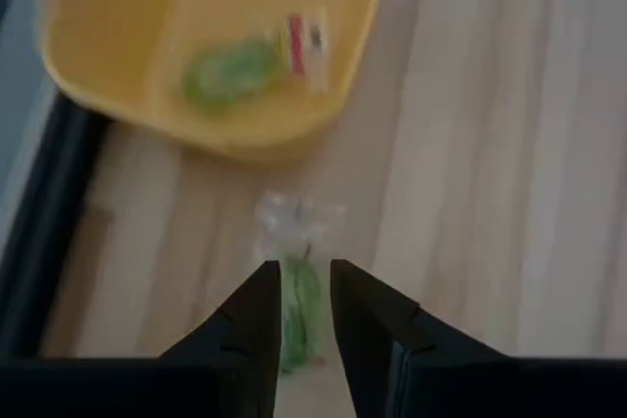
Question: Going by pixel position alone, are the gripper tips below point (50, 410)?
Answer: Nope.

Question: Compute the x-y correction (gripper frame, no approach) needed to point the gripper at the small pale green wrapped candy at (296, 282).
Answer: Right by 2 mm, down by 24 mm.

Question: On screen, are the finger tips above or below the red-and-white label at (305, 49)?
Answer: Below.

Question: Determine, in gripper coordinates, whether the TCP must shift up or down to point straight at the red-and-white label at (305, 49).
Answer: Up.

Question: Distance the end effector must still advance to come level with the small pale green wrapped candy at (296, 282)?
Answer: ~38 mm.

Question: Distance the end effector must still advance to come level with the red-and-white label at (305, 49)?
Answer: ~91 mm.

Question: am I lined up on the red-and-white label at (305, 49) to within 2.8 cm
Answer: Nope.

